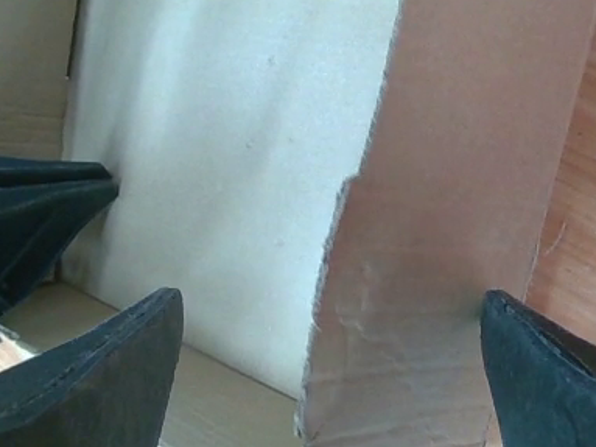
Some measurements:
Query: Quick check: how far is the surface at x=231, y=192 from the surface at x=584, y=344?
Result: 0.205m
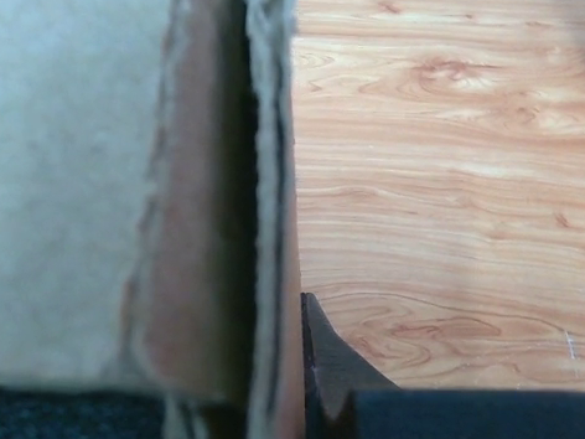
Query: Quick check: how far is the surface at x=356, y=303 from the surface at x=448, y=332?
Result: 0.048m
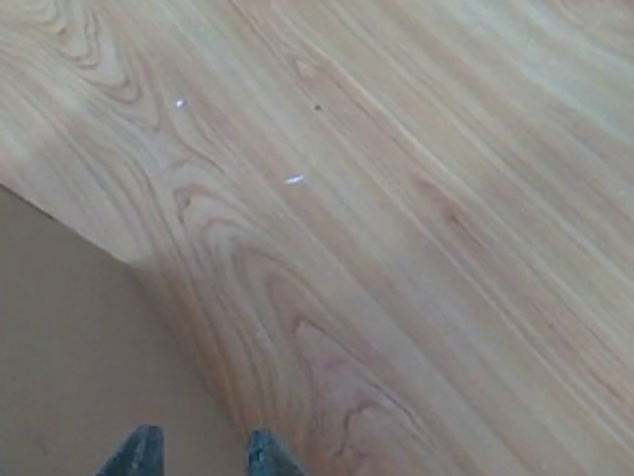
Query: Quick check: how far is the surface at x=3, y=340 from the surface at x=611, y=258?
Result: 0.211m
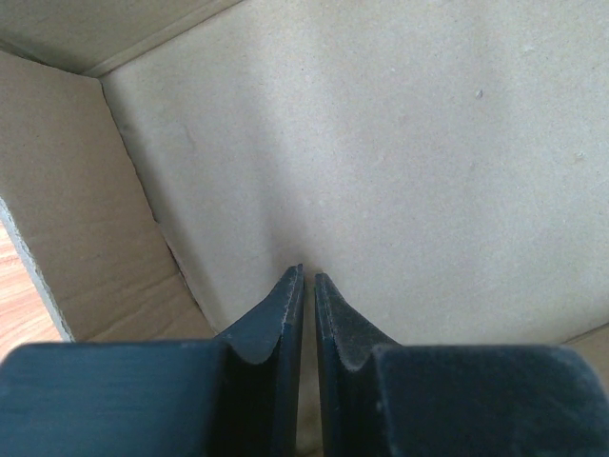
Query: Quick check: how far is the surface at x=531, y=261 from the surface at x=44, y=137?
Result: 0.175m
